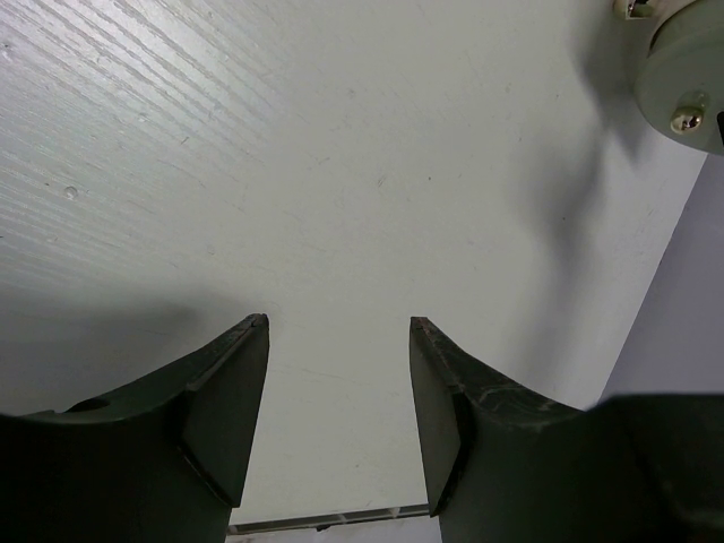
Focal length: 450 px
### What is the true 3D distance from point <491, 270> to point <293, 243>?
19.1 centimetres

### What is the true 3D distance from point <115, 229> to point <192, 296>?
4.1 centimetres

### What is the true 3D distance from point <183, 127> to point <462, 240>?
20.0 centimetres

